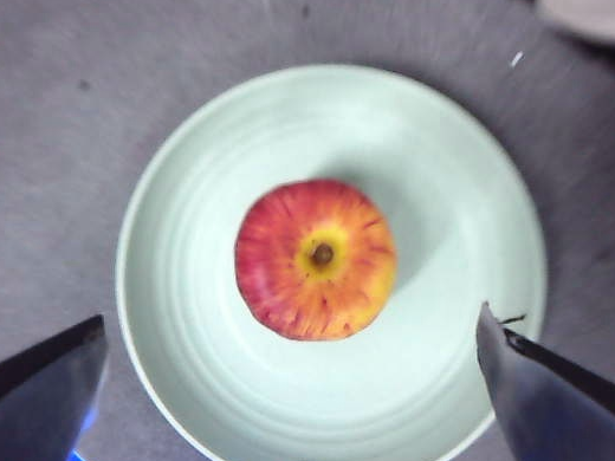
Find the depth of the red apple @ (316, 258).
1) 428 millimeters
2) 298 millimeters
3) 208 millimeters
Answer: 3
Estimate, in the real 3D scene, the distance from the spot at pixel (402, 331) to the pale green plate @ (207, 182).
1) 125 millimeters
2) 65 millimeters
3) 34 millimeters
Answer: 1
What distance is the spot at pixel (130, 181) from the camera at?
1) 620 millimeters
2) 282 millimeters
3) 128 millimeters
Answer: 2
distance from camera to the pale green plate @ (207, 182)?
1) 407 millimeters
2) 269 millimeters
3) 617 millimeters
Answer: 2
The spot at pixel (498, 137) closer than 100 millimeters to the lens?
1) Yes
2) No
Answer: 2
How far from the camera would you say the spot at pixel (595, 177) is?
1) 271 millimeters
2) 161 millimeters
3) 95 millimeters
Answer: 1
